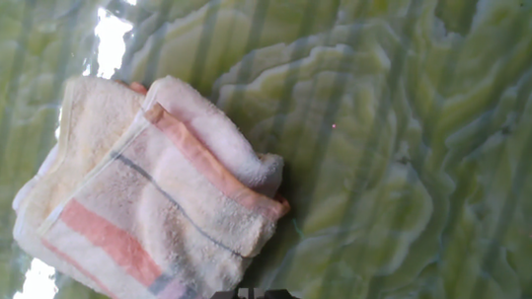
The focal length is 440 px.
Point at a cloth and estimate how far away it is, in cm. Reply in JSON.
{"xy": [154, 228], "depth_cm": 34.8}
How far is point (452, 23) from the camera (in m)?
0.356
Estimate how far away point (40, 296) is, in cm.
42.0
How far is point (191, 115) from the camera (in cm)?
34.5
